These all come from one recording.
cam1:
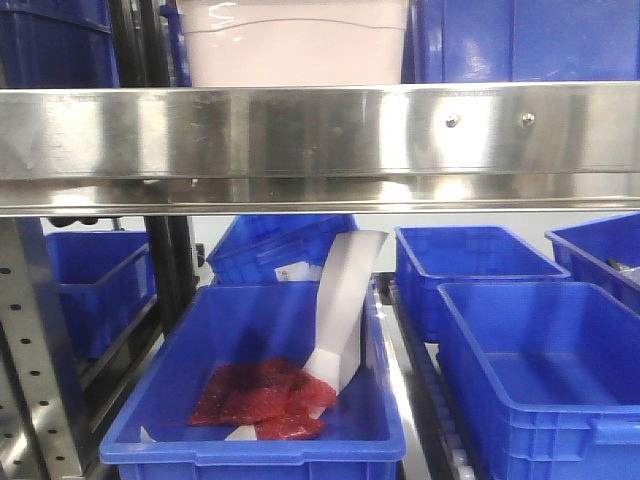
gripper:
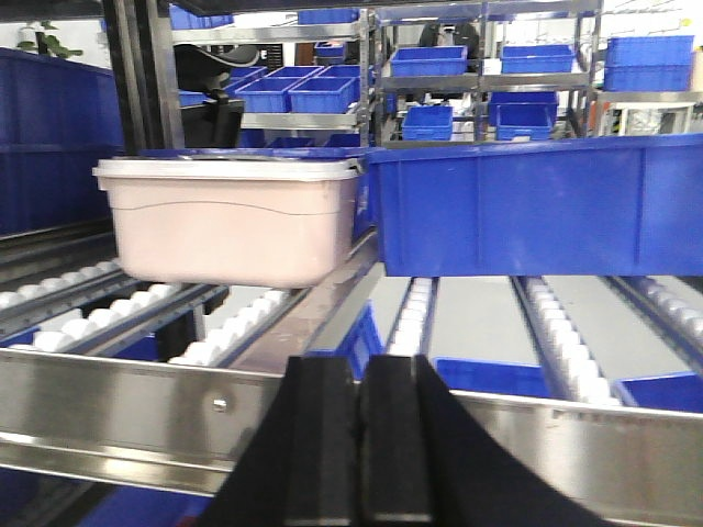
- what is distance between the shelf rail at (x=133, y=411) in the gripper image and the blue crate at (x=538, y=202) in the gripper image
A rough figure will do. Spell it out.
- Five hundred four millimetres.
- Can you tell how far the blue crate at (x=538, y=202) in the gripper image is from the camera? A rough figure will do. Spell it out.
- Six hundred sixty-eight millimetres.
